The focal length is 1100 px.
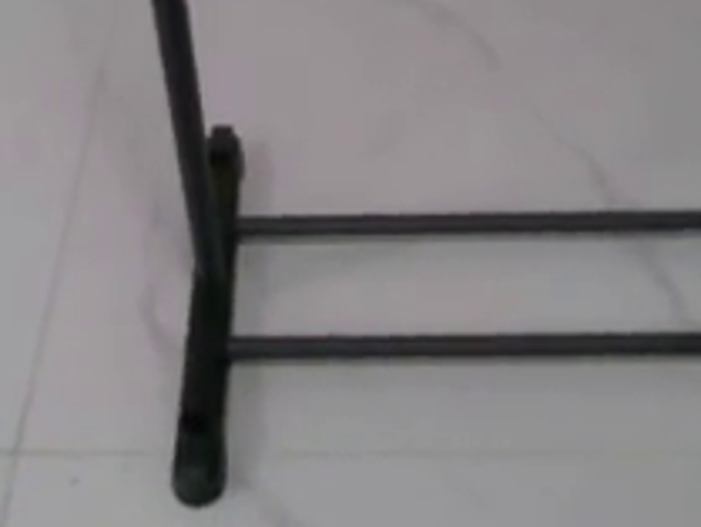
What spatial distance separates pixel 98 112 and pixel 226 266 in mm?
282

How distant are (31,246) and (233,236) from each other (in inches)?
7.70

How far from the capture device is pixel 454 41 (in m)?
1.231

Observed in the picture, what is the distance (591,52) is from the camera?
1.218 meters

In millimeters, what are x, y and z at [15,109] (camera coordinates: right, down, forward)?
(-367, -169, 1152)

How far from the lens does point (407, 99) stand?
1.165m

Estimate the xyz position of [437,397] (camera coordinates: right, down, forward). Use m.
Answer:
(0.069, 0.109, 0.917)

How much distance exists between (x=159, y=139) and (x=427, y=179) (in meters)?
0.281

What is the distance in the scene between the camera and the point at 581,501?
85.9 cm

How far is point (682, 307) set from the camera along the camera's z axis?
3.217ft

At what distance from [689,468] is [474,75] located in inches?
19.46

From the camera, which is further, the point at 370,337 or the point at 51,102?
the point at 51,102

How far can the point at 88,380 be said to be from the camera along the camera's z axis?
36.13 inches

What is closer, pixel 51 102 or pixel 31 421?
pixel 31 421

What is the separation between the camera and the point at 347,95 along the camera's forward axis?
45.99 inches

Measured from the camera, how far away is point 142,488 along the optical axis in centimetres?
85.3

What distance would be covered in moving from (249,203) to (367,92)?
20.3 centimetres

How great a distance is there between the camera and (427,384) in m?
0.924

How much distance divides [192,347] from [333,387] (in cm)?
12.3

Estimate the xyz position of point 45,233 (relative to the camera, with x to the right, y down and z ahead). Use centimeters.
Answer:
(-29.6, -3.0, 103.1)
